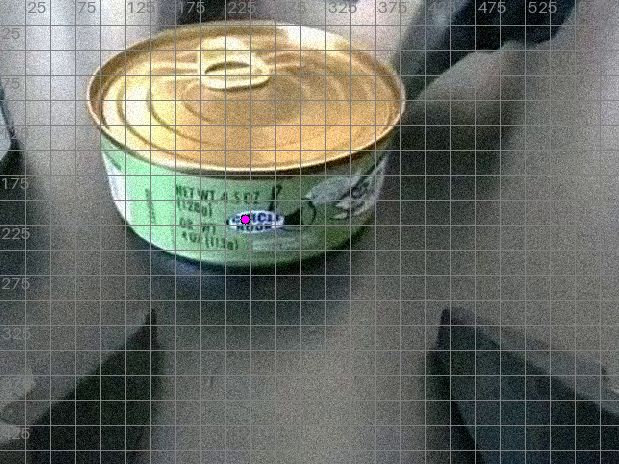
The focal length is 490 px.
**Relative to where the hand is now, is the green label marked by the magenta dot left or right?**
Left

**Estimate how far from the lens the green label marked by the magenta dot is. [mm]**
115 mm

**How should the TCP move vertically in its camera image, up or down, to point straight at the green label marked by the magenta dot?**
Up

